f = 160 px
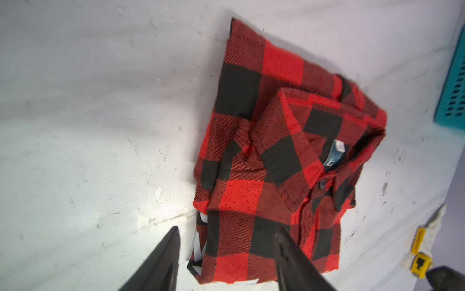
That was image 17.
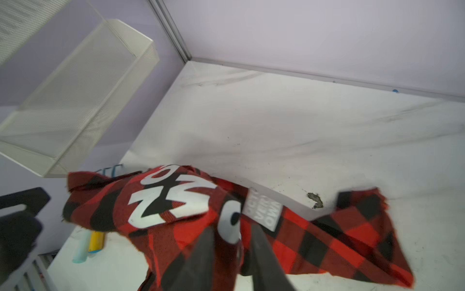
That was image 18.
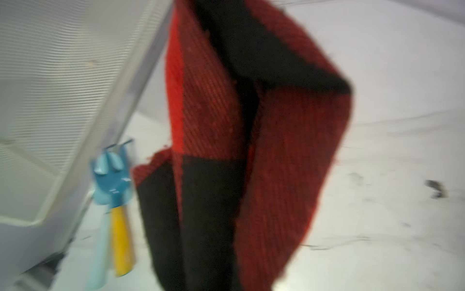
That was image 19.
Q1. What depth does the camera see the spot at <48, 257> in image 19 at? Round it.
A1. ~30 centimetres

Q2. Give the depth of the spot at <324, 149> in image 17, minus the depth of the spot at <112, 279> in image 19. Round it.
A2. -12 centimetres

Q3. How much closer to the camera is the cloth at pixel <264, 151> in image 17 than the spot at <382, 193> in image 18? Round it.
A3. 15 centimetres

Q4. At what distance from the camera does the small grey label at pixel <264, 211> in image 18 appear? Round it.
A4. ~29 centimetres

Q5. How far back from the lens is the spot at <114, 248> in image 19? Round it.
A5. ~26 centimetres

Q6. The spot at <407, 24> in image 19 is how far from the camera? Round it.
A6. ~28 centimetres

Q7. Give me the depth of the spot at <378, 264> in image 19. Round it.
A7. ~25 centimetres

